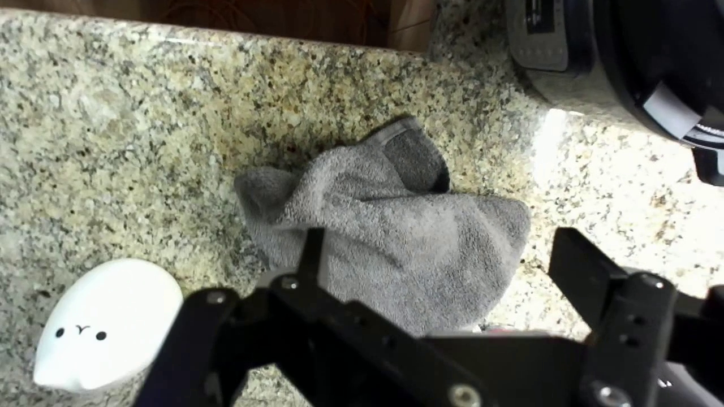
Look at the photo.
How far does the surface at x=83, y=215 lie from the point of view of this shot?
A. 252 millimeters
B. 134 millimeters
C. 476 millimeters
C
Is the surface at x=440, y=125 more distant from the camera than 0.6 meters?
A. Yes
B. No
B
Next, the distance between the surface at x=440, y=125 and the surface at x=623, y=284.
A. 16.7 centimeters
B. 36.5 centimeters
B
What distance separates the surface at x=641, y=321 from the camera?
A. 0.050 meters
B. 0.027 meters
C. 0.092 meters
C
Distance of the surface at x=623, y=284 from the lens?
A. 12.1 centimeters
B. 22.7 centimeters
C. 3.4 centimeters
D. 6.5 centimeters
A
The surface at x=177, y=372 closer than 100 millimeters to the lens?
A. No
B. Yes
B
